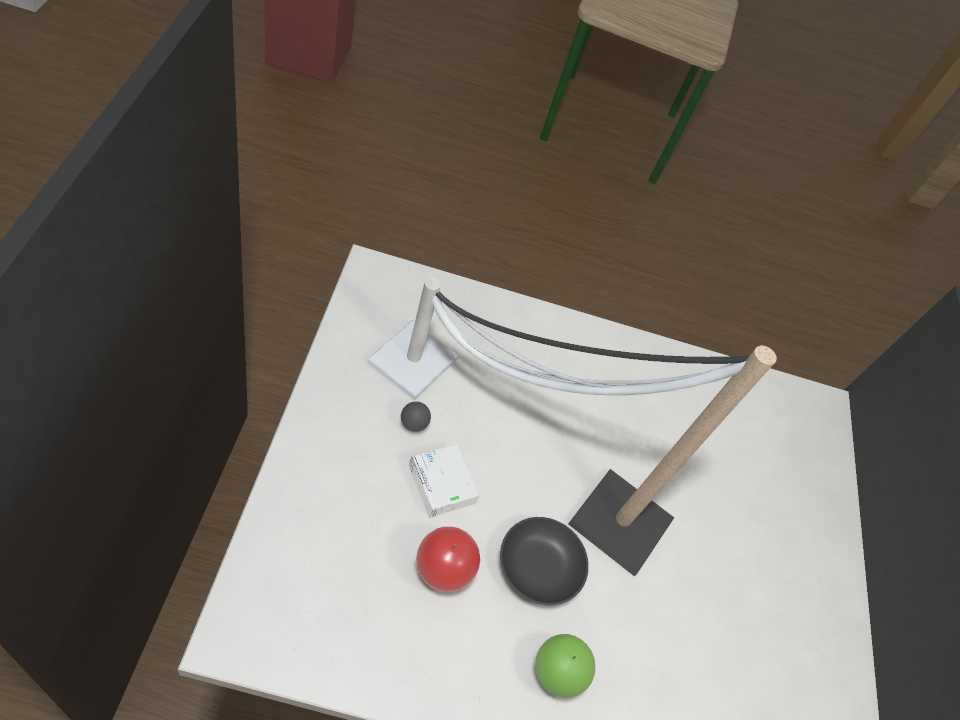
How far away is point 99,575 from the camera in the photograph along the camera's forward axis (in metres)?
1.172

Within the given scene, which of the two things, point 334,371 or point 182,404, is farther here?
point 182,404

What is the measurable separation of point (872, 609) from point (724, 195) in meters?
1.802

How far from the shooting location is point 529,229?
2.404 metres

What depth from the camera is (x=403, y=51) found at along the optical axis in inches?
108.62

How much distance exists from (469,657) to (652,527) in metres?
0.316

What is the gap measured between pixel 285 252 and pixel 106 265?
1.283 meters

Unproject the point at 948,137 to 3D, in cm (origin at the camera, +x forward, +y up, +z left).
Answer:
(318.1, 86.9, -182.9)

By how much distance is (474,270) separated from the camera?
2267 mm

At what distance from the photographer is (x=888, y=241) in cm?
273.2

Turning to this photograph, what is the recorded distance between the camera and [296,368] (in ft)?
6.454

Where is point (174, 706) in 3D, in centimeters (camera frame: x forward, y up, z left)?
(150.3, -63.9, 56.4)

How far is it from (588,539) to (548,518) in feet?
0.220

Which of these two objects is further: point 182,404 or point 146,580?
point 146,580

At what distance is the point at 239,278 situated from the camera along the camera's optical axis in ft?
4.780

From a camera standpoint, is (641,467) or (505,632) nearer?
(505,632)

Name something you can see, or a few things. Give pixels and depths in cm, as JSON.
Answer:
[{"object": "ball", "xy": [415, 416], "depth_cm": 112.5}, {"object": "bowl", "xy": [544, 561], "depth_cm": 108.3}]

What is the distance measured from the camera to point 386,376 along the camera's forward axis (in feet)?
3.912
